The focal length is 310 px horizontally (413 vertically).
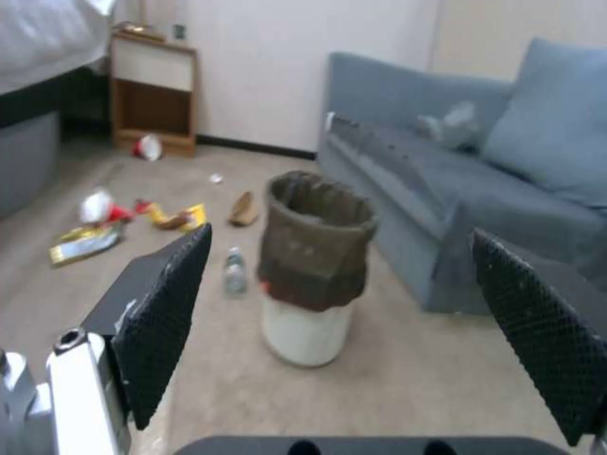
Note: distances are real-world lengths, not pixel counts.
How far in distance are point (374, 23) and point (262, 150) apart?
0.912 meters

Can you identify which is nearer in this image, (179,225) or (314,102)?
(179,225)

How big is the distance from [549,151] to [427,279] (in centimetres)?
63.3

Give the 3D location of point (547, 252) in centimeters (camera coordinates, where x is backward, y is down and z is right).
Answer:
(-85.5, 4.6, 67.6)

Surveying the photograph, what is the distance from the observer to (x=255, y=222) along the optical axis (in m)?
1.163

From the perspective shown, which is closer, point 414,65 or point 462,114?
point 462,114

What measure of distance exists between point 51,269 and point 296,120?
4.900 ft

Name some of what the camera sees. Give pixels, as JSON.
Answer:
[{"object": "diamond-knurled texture", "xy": [162, 321]}]

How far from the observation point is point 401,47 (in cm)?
199.3

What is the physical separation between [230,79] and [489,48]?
141.8 centimetres

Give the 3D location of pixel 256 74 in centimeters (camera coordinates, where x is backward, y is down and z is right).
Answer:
(-183.0, -69.0, -28.4)

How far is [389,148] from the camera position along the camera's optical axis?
1.098 meters

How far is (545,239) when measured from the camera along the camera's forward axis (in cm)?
84.1

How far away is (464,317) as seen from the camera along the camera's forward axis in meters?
0.919

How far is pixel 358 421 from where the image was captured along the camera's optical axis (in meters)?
0.565

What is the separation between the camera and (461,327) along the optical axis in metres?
0.874

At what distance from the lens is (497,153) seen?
1.274 metres

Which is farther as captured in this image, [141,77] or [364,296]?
[141,77]
